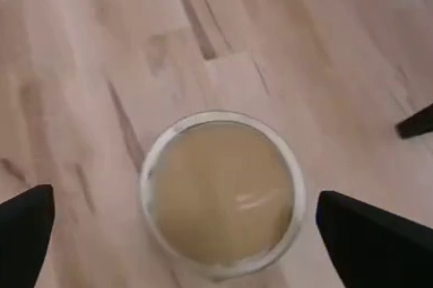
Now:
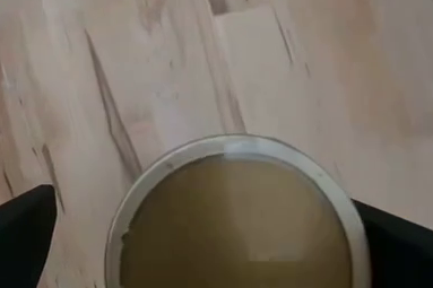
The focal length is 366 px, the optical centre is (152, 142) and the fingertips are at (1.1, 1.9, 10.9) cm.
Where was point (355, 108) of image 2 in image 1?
[322, 124]
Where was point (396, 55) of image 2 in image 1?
[349, 81]
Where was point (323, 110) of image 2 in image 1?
[297, 126]
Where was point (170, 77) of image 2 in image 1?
[174, 107]
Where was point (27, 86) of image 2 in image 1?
[63, 120]
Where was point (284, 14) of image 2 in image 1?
[258, 56]
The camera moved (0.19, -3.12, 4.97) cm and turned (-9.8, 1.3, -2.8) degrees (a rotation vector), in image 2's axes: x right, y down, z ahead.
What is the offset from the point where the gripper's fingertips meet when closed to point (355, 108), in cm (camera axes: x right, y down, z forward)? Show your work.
Same point in image 1: (322, 124)
Lens distortion: small
Without the rotation = (322, 124) rotated by (9.8, -1.3, 2.8) degrees = (318, 69)
Disparity in y = 69 - 108 = -39 px
Pixels from centre = 69 - 142 = -73 px
Depth = (focal length × move down - pixels from centre × move ahead) / disparity = (366 × (-3.12) - (-73) × 4.97) / (-39) = (-1141.92 - (-362.81)) / (-39) = -779.11 / (-39) = 20.0 cm
Right of the camera = (x - centre x) × depth / focal length = (355 - 152) × 20.0 / 366 = 11.1 cm
Down from the camera = (y - centre y) × depth / focal length = (108 - 142) × 20.0 / 366 = -1.9 cm
From the fingertips = (right, down, depth) - fingertips = (11.1, -1.9, 20.0) - (1.1, 1.9, 10.9) = (10.0, -3.8, 9.1) cm
Between the fingers? no
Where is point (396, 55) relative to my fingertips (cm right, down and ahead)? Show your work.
Same point in image 1: (349, 81)
Lens distortion: small
Without the rotation = (349, 81) rotated by (9.8, -1.3, 2.8) degrees = (351, 25)
Disparity in x = 351 - 396 = -45 px
Pixels from centre = 351 - 152 = 199 px
Depth = (focal length × move right - pixels from centre × move ahead) / disparity = (366 × 0.19 - 199 × 4.97) / (-45) = (69.54 - 989.03) / (-45) = -919.49 / (-45) = 20.4 cm
Right of the camera ≈ 13.8 cm
Down from the camera ≈ -4.9 cm
From the fingertips = (right, down, depth) - fingertips = (13.8, -4.9, 20.4) - (1.1, 1.9, 10.9) = (12.7, -6.8, 9.5) cm
Between the fingers? no
